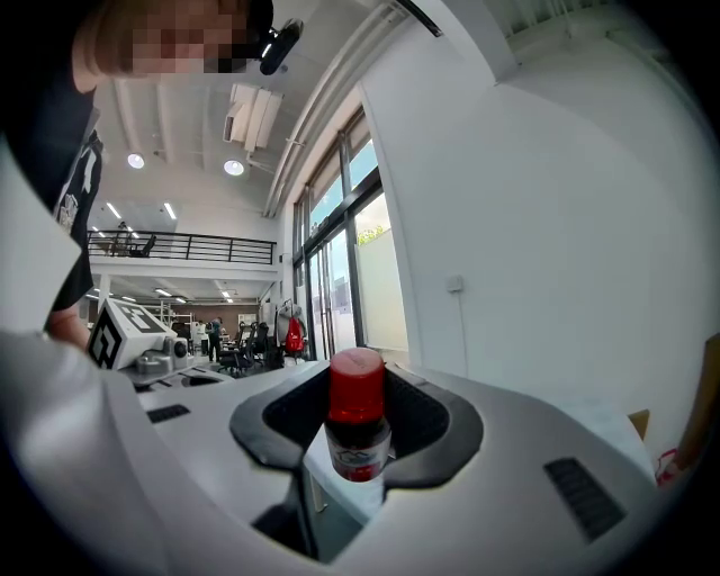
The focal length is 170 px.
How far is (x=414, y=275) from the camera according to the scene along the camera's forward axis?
43.46 inches

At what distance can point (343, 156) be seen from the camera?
2608 mm

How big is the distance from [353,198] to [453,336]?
6.691 ft

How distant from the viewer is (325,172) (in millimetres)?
3384

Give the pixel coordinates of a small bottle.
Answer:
(357, 424)

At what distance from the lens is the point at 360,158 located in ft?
7.70

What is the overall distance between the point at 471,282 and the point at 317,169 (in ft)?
14.47

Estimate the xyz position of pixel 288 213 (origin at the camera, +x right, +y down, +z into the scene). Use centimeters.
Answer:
(-223.4, -220.0, 479.9)

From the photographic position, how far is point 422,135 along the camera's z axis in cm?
100.6

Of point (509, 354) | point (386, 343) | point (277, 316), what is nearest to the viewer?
point (509, 354)

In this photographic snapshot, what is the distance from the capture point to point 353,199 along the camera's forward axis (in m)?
2.15

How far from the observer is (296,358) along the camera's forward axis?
9.703 feet

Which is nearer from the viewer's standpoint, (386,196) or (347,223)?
(386,196)

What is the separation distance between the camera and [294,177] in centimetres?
399.5

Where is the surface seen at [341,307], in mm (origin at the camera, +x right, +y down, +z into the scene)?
(-285, 345, 2469)

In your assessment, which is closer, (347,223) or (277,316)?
(347,223)

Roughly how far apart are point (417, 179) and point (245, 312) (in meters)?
7.30

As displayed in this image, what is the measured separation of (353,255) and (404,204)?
1.15 metres
